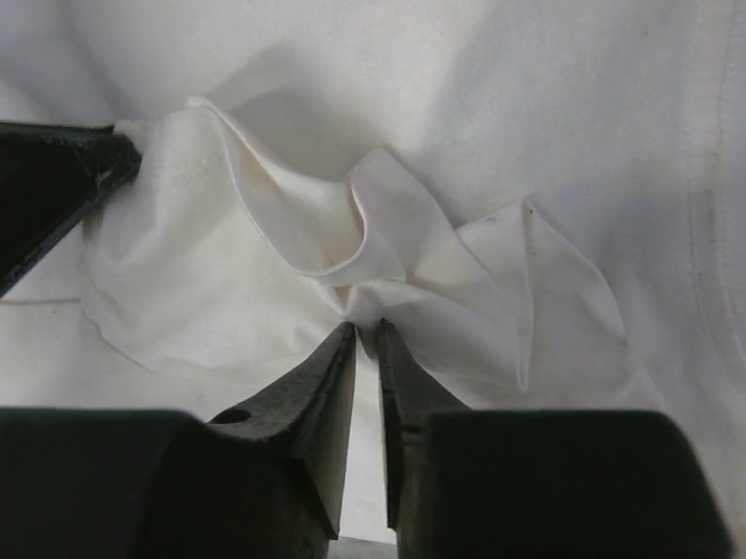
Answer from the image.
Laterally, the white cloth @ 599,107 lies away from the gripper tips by 2.4 inches right.
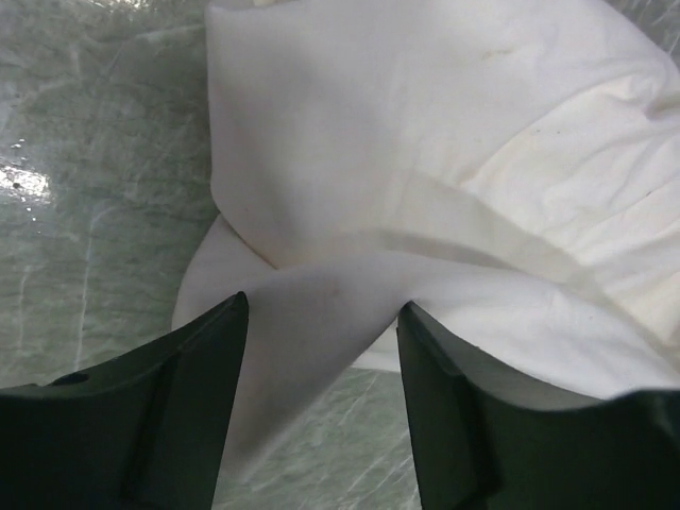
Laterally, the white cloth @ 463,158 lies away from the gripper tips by 2.9 inches right.
